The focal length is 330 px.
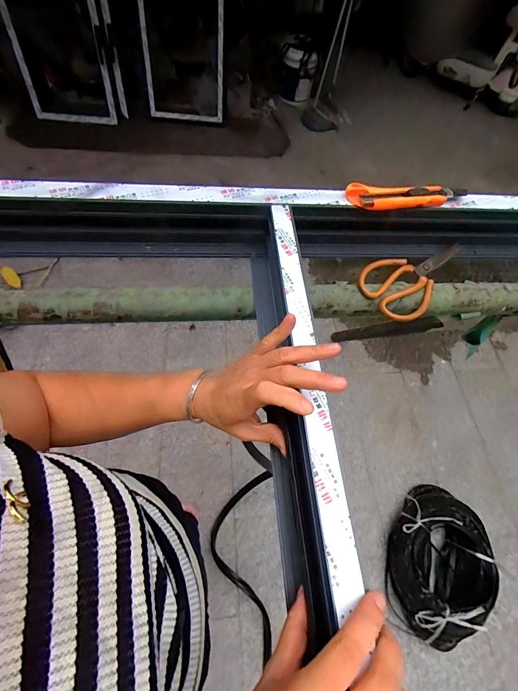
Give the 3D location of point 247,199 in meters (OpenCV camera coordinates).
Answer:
(-0.015, -0.196, 0.441)

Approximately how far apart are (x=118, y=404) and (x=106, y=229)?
24.1 centimetres

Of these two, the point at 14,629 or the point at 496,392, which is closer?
the point at 14,629

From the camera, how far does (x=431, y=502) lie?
4.080 feet

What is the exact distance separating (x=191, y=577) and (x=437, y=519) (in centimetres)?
114.6

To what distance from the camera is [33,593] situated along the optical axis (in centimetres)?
19.8

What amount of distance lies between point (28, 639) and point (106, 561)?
0.059 metres

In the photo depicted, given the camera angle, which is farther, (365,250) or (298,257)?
(365,250)

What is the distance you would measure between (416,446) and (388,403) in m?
0.217

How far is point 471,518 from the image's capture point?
1.218 m

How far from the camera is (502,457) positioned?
1.530m

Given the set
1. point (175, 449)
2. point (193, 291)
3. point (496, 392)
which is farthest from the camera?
point (496, 392)

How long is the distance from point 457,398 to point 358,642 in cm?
165.4

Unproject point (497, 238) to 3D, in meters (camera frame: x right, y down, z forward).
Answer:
(0.387, -0.174, 0.532)

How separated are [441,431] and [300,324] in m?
1.460

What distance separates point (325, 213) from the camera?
457mm

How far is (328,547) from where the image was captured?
25.1 centimetres

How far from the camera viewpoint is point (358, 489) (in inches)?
55.51

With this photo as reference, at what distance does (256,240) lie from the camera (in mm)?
488

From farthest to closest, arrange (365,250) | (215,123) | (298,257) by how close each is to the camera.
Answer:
(215,123) → (365,250) → (298,257)

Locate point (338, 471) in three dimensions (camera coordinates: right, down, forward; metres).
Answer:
(0.067, 0.107, 0.279)

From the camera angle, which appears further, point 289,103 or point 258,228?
point 289,103

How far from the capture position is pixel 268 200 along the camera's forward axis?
440 mm
